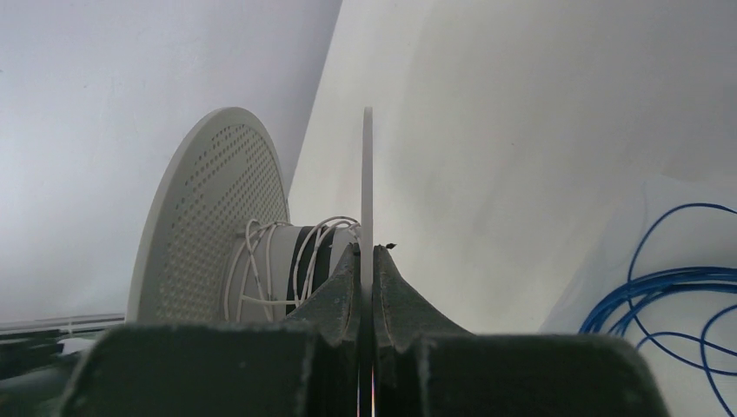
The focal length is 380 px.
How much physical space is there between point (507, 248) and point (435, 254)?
0.300 ft

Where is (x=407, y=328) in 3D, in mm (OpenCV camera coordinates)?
(7, 23, 72)

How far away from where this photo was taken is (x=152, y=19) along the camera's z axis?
570 millimetres

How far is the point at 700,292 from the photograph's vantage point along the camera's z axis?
0.200m

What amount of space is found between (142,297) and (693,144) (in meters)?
0.275

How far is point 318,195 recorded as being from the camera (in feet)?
2.156

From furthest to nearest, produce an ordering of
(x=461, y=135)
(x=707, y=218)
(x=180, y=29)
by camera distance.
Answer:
(x=180, y=29) > (x=461, y=135) > (x=707, y=218)

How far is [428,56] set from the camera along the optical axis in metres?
0.420

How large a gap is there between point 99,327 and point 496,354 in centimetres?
102.2

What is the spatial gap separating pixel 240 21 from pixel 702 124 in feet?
2.082

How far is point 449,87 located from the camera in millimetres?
386

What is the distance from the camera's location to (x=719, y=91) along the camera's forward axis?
0.202 meters

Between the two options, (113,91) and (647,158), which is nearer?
(647,158)

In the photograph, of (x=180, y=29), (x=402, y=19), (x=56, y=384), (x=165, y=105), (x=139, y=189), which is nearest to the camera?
(x=56, y=384)

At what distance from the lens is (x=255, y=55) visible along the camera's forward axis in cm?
65.8

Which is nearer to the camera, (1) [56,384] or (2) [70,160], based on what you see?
(1) [56,384]

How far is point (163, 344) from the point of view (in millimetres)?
32

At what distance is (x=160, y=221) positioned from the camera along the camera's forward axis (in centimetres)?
11.3

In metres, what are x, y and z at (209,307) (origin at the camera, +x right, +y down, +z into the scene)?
(-0.062, 0.038, 0.142)

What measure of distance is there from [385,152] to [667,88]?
30.6 cm

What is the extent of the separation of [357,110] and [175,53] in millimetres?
322

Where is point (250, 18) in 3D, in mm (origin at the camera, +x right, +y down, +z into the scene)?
(-202, -318, 623)

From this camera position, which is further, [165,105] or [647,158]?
[165,105]
